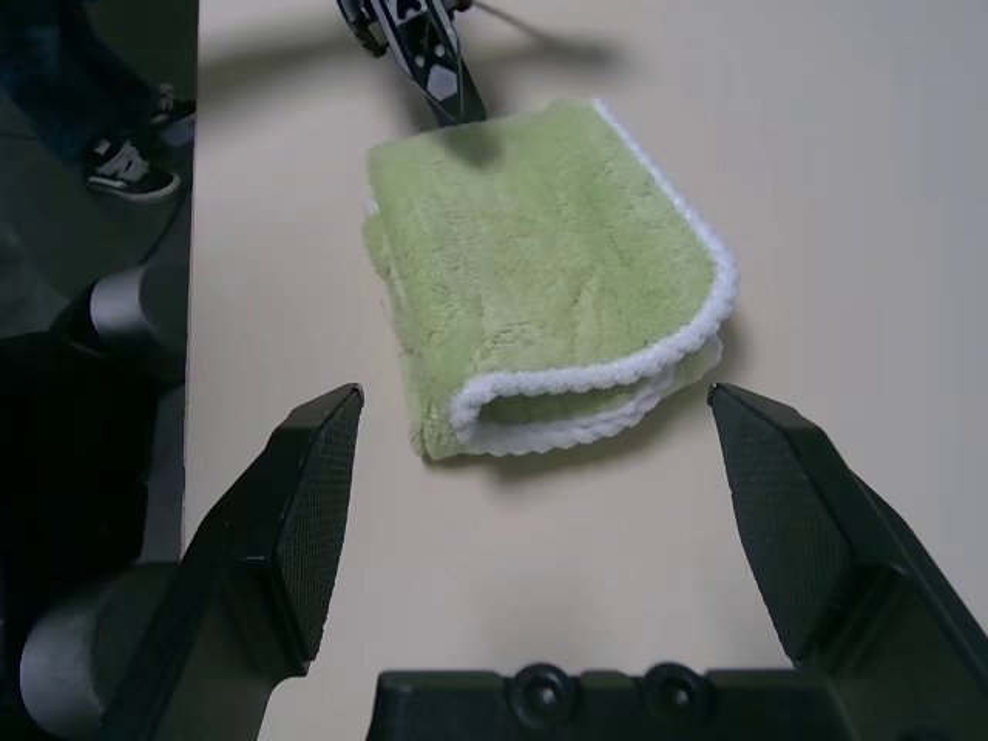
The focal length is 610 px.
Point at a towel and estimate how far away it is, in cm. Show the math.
Pixel: (561, 289)
Endpoints: (390, 315), (718, 238)
Span in pixels = √((718 − 390)² + (315 − 238)²) = 337 px
True span ≈ 13.3 cm
Distance = focal length × true span ÷ span in pixels = 610 × 13.3 ÷ 337 = 24.1 cm
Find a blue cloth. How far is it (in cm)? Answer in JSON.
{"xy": [77, 93], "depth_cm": 108.9}
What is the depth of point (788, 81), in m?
0.295
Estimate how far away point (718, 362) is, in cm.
23.5
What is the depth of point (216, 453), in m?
0.249
